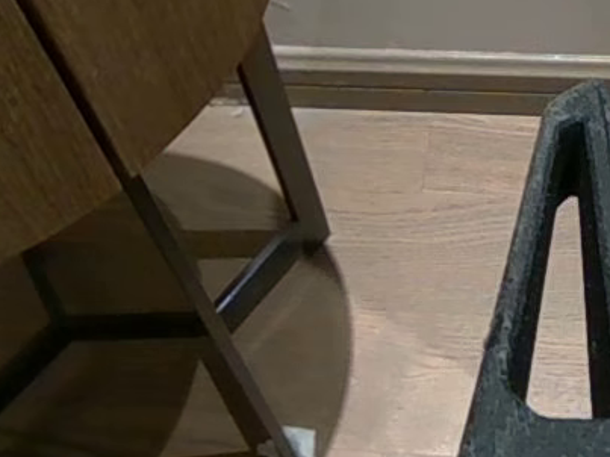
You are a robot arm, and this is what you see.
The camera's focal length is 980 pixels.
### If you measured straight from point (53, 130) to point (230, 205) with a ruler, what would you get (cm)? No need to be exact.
about 61 cm

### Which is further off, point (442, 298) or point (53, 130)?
point (442, 298)

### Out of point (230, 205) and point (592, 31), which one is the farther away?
point (230, 205)

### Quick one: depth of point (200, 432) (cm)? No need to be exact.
about 87 cm

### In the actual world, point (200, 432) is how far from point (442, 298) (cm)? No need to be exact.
about 24 cm

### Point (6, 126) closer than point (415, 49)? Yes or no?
yes

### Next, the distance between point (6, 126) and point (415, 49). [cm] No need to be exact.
about 56 cm

